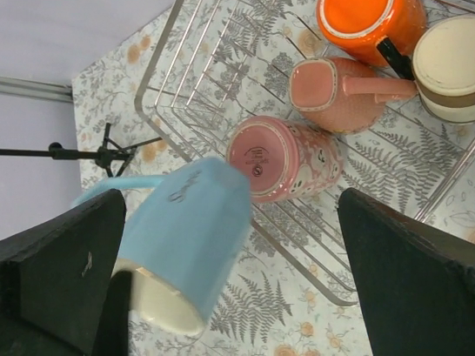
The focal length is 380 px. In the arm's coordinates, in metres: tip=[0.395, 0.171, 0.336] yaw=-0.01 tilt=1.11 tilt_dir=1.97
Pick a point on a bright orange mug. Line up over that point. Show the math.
Bright orange mug: at (369, 3)
Going straight down, the gripper lands at: (426, 187)
Offset right in the image ≈ -0.015 m
Offset up in the image ≈ 0.168 m
Image right, in the arm's axes = (cos(yaw), sin(yaw)) = (cos(-0.01), sin(-0.01)) = (1.000, -0.010)
Image up, in the arm's axes = (-sin(yaw), cos(yaw)) = (0.010, 1.000)
Move = offset right × image right + offset up × image up = -0.015 × (1.000, -0.010) + 0.168 × (0.010, 1.000) = (-0.013, 0.168) m
New position = tip + move = (0.395, 0.171) + (-0.013, 0.168) = (0.382, 0.339) m
Length of the move = √((-0.013)² + 0.168²) = 0.169 m
Lined up already (within 0.02 m)? 0.169 ≥ 0.02, so no
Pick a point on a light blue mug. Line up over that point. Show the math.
Light blue mug: at (187, 227)
Going straight down, the gripper lands at: (426, 187)
Offset right in the image ≈ -0.082 m
Offset up in the image ≈ -0.023 m
Image right, in the arm's axes = (cos(yaw), sin(yaw)) = (cos(-0.01), sin(-0.01)) = (1.000, -0.010)
Image up, in the arm's axes = (-sin(yaw), cos(yaw)) = (0.010, 1.000)
Move = offset right × image right + offset up × image up = -0.082 × (1.000, -0.010) + (-0.023) × (0.010, 1.000) = (-0.082, -0.022) m
New position = tip + move = (0.395, 0.171) + (-0.082, -0.022) = (0.313, 0.149) m
Length of the move = √((-0.082)² + (-0.022)²) = 0.085 m
Lined up already (within 0.02 m)? 0.085 ≥ 0.02, so no
